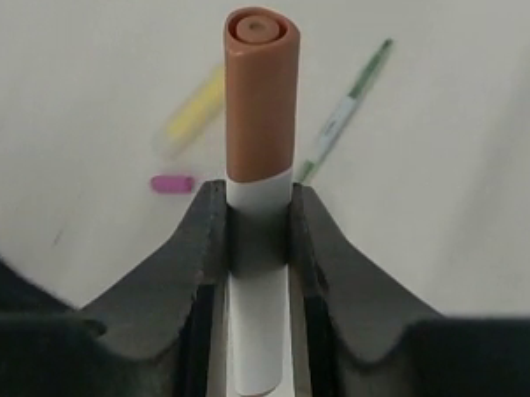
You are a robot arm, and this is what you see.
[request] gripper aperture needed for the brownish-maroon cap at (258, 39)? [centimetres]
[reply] Around 1.2 centimetres, I'd say.
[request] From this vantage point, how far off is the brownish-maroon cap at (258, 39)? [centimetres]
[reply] That's 11.5 centimetres.
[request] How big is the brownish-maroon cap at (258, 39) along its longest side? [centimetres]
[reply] About 3.1 centimetres, I think.
